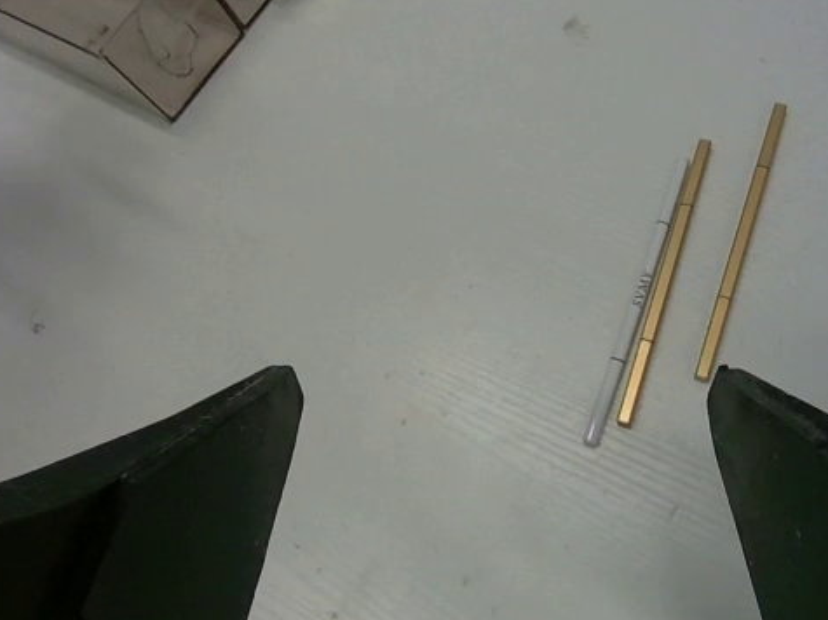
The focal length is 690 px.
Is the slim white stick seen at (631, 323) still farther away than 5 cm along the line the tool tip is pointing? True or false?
True.
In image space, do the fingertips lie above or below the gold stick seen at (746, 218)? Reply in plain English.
In the camera image, the fingertips are below the gold stick seen at (746, 218).
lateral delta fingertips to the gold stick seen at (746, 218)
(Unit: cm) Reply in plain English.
To be in line with the gold stick seen at (746, 218), the fingertips should slide 11.7 cm to the right.
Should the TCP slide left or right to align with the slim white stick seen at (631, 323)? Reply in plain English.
For alignment with the slim white stick seen at (631, 323), the direction of travel is right.
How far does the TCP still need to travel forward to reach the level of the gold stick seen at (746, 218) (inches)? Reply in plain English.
Projected onto the approach axis, the distance from the fingertips to the gold stick seen at (746, 218) comes to 6.2 in.
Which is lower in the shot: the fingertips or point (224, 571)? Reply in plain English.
In the shot, point (224, 571) appears lower than the fingertips.
